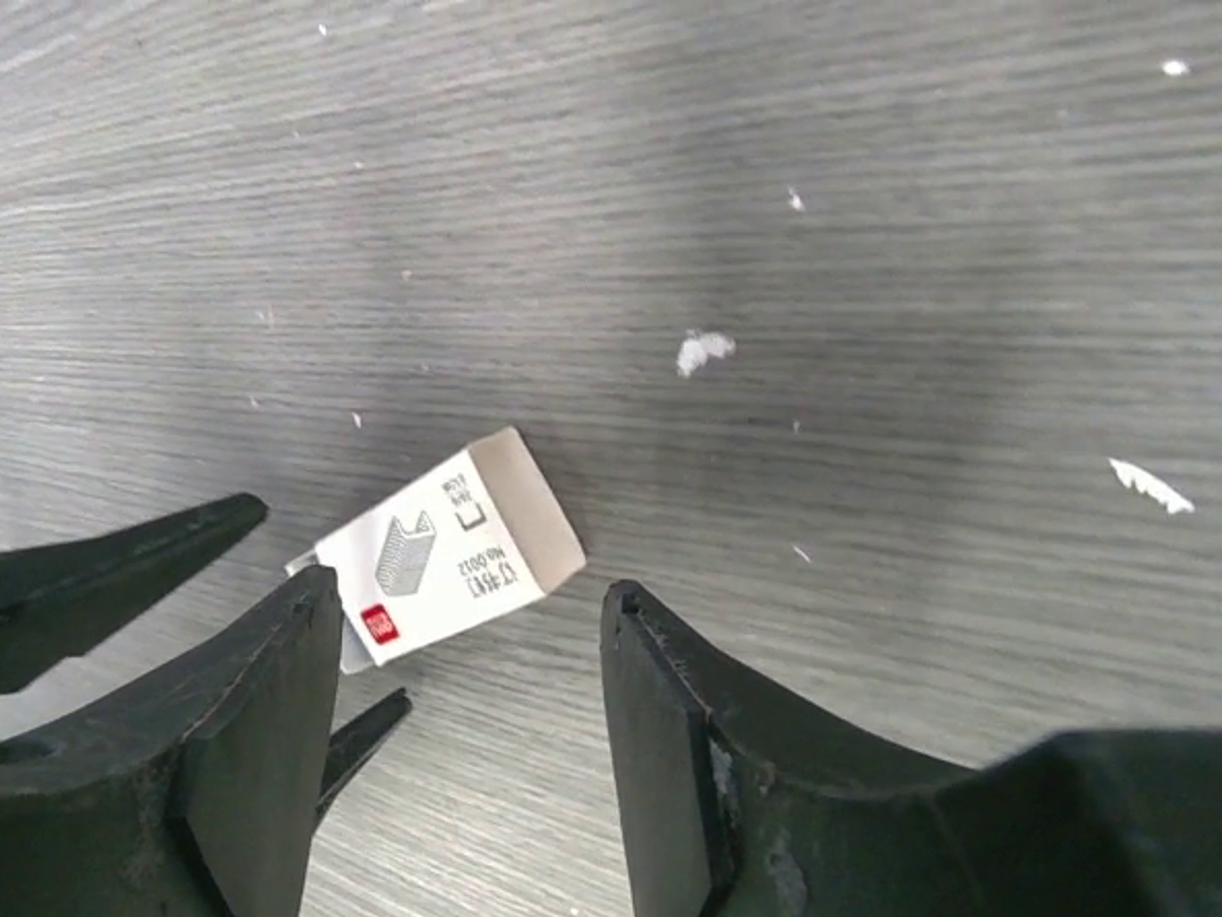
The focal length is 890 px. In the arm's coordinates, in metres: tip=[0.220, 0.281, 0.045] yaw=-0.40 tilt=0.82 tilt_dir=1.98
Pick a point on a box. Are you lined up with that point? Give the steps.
Box: pixel (464, 547)
Spot straight below the gripper: (525, 565)
Offset right in the image ~ -0.014 m
Offset up in the image ~ 0.000 m
Image right, in the arm's axes = (cos(yaw), sin(yaw)) = (cos(-0.40), sin(-0.40)) = (0.921, -0.389)
Image up, in the arm's axes = (-sin(yaw), cos(yaw)) = (0.389, 0.921)
Move = offset right * image right + offset up * image up = -0.014 * (0.921, -0.389) + 0.000 * (0.389, 0.921) = (-0.013, 0.005) m
Goal = tip + move = (0.220, 0.281) + (-0.013, 0.005) = (0.207, 0.286) m
Length of the move = sqrt((-0.013)**2 + 0.005**2) = 0.014 m
Lined up (within 0.02 m)? 0.014 < 0.02, so yes
